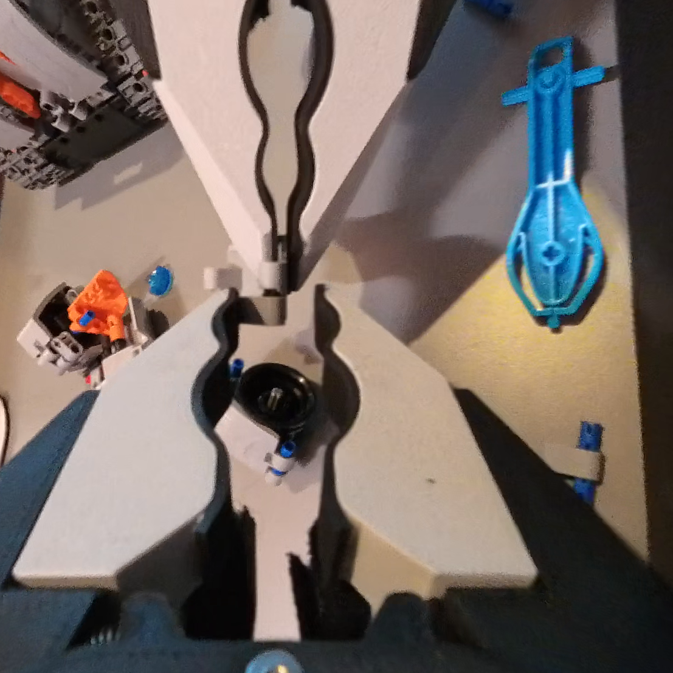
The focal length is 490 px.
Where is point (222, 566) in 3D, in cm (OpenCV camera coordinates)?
(-5.0, 9.9, 20.4)

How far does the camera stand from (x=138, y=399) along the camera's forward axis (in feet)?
0.29

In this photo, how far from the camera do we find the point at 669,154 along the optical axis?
14.3cm

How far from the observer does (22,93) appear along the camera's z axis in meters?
0.24

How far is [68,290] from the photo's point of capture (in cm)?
26.6

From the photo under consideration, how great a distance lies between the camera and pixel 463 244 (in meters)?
0.18

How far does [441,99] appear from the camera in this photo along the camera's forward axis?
196mm

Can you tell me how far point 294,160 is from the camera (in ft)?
0.74

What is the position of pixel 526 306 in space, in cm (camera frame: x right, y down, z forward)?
(5.8, -0.9, 16.1)

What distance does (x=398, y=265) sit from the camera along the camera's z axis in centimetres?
19.2

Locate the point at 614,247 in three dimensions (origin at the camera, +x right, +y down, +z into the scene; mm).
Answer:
(83, -27, 160)

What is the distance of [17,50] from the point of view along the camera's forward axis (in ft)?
0.67
